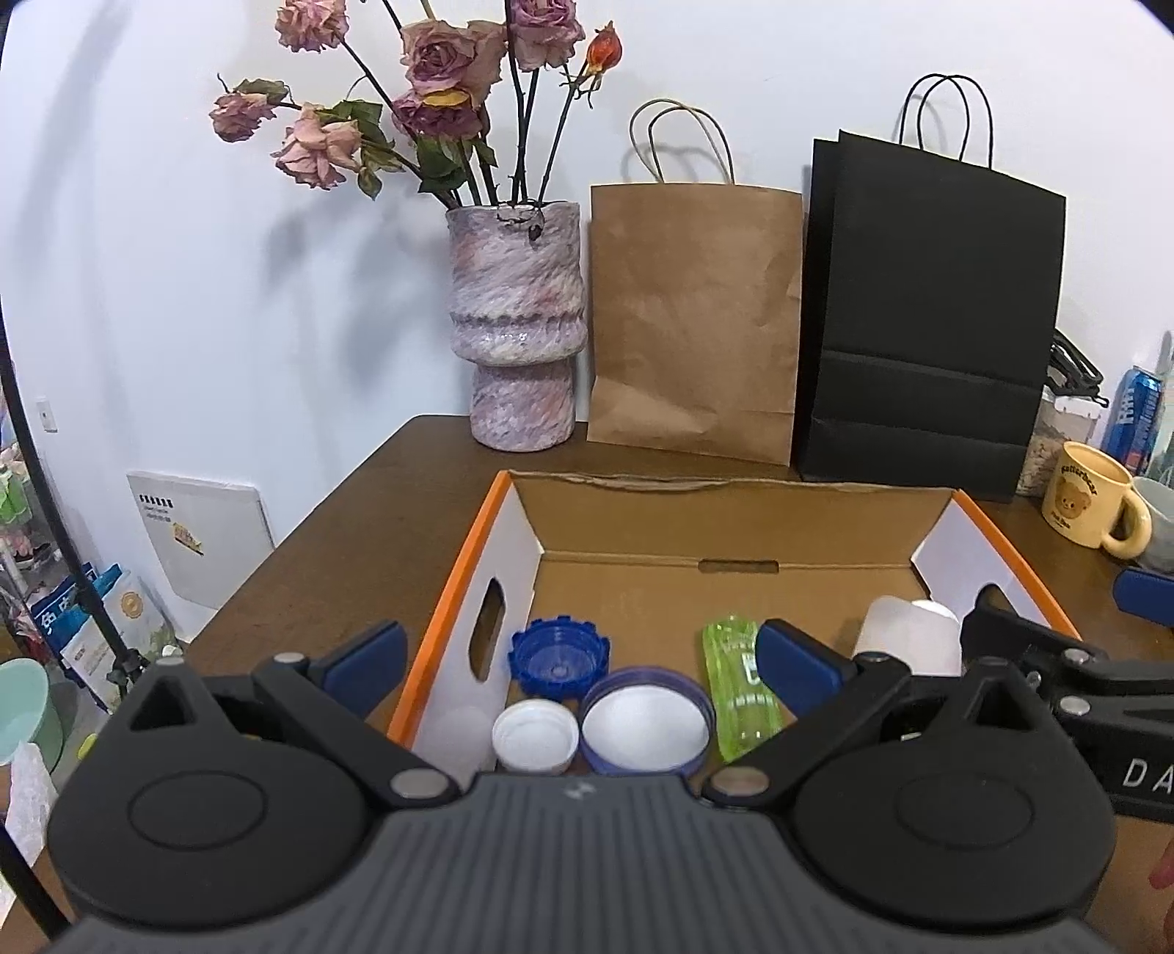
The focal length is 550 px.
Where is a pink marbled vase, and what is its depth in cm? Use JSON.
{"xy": [515, 299], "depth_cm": 46.3}
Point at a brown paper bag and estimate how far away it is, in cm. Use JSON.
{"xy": [695, 269], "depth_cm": 48.5}
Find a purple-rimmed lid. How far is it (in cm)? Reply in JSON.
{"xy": [646, 720], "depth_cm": 25.7}
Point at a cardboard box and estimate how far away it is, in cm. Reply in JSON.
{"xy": [650, 561], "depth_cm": 38.7}
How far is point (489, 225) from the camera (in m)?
0.431
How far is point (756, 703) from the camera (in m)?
0.239
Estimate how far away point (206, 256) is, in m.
0.620
